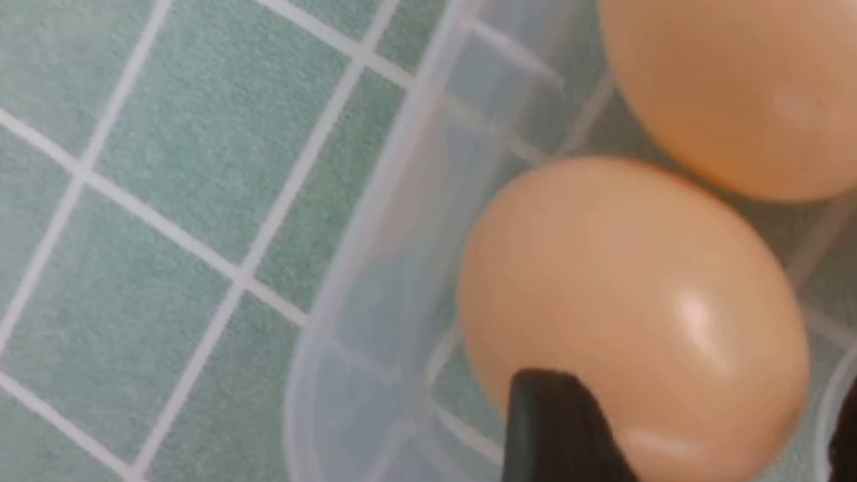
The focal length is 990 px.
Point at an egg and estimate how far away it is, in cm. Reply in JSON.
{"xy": [612, 274], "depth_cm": 11.9}
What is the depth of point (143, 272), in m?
0.188
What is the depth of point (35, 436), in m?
0.199
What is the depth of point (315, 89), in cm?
17.4
